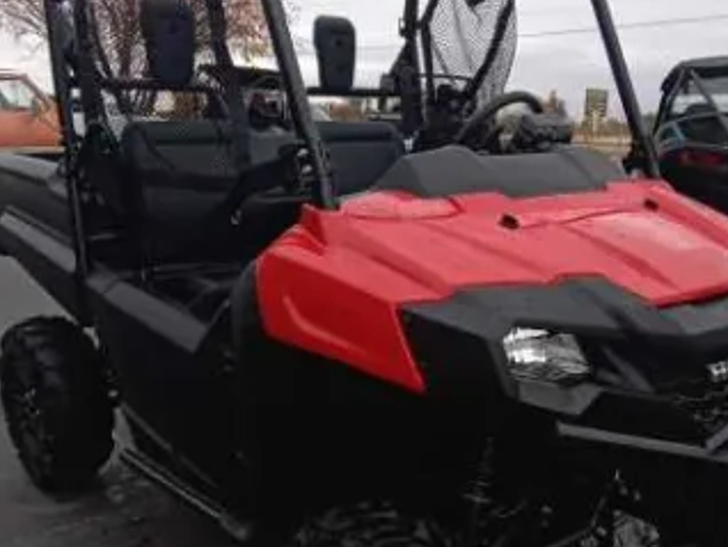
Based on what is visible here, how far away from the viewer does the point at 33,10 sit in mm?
29668

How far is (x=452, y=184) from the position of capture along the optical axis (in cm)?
215

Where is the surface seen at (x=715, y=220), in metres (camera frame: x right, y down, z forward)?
(0.91, -0.13, 2.34)

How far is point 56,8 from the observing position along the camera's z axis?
3038 mm

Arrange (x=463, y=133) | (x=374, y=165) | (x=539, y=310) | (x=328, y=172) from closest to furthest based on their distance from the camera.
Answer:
(x=539, y=310) < (x=328, y=172) < (x=463, y=133) < (x=374, y=165)

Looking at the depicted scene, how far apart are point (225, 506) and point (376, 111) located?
6.08ft

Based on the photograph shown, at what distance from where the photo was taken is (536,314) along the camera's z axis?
5.51ft

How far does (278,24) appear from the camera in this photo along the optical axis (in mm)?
2115

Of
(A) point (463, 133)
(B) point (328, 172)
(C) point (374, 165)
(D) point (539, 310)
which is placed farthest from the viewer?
(C) point (374, 165)

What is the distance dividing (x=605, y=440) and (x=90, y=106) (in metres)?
2.14

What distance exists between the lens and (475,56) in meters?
3.53

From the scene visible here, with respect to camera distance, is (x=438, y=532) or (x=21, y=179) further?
(x=21, y=179)

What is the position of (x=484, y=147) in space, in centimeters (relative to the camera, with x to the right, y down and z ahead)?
(34, -35, 259)

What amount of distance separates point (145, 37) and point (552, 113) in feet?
3.88

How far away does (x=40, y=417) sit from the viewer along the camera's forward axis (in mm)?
3379

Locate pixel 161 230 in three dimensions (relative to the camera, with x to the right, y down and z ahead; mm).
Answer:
(-678, -142, 3034)

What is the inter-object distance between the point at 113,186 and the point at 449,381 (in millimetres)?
1815

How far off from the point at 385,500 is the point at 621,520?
511 mm

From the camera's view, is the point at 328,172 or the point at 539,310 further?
the point at 328,172

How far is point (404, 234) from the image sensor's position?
1.88 metres

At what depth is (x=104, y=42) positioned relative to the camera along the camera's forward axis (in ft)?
9.71

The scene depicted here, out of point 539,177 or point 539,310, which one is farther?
point 539,177

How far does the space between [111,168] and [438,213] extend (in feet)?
4.79
